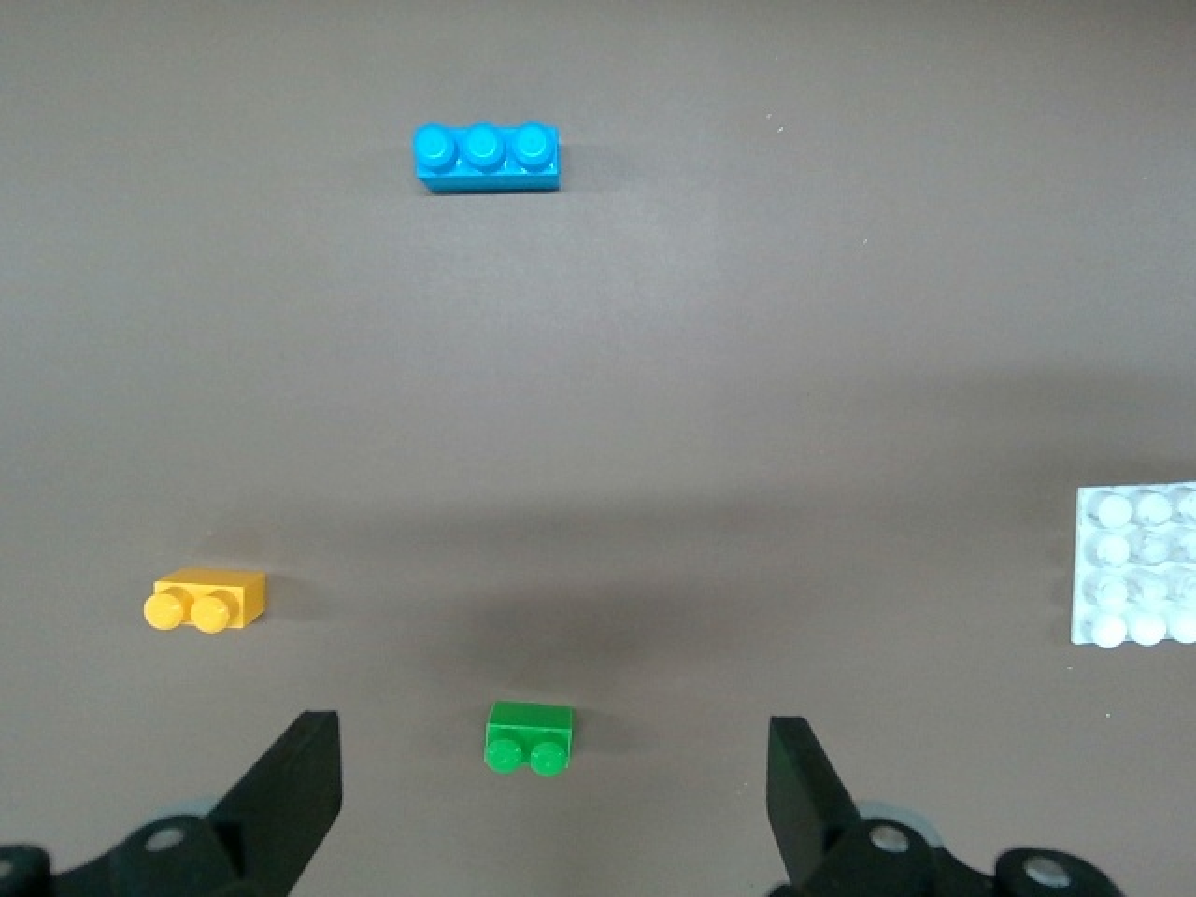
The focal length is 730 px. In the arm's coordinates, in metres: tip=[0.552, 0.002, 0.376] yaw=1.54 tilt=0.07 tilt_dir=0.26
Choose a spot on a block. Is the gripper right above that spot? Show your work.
Block: at (208, 598)
Going straight down, the gripper lands at: (579, 459)
Gap right in the image ≈ -0.256 m
Gap up in the image ≈ -0.082 m
Image right, in the arm's axes = (cos(yaw), sin(yaw)) = (cos(1.54), sin(1.54)) = (0.031, 1.000)
Image up, in the arm's axes = (-sin(yaw), cos(yaw)) = (-1.000, 0.031)
Move = gap right × image right + gap up × image up = -0.256 × (0.031, 1.000) + (-0.082) × (-1.000, 0.031) = (0.074, -0.259) m
Target = tip + move = (0.552, 0.002) + (0.074, -0.259) = (0.626, -0.257) m
Distance to move = √(0.074² + (-0.259)²) = 0.269 m
Lined up (within 0.02 m)? 0.269 ≥ 0.02, so no
